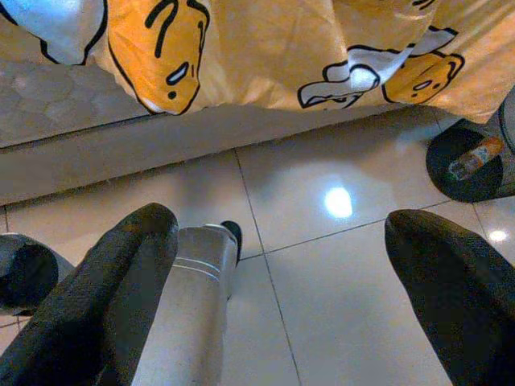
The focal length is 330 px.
> Width of the bottle seen at (462, 168) greater than 28 millimetres? Return a boolean.
true
> Distance of the bottle seen at (462, 168) from the lens? No need to be exact. Write numbers in words.
seven hundred forty-four millimetres
